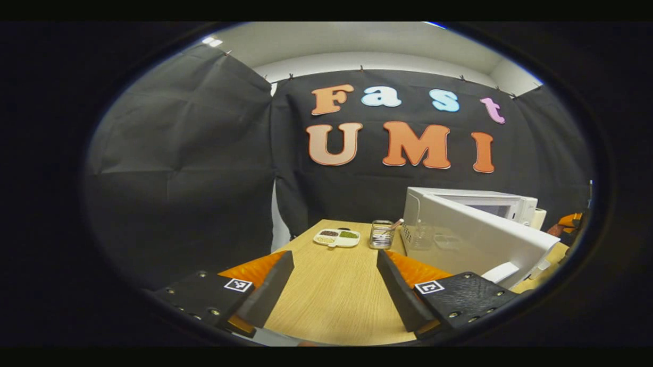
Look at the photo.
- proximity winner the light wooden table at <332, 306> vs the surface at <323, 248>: the light wooden table at <332, 306>
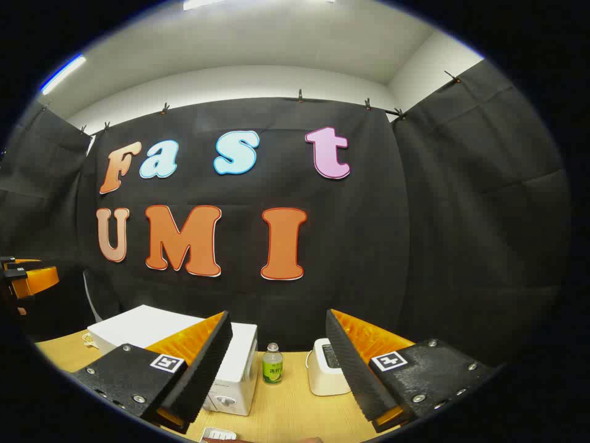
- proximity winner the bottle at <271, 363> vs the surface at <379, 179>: the bottle at <271, 363>
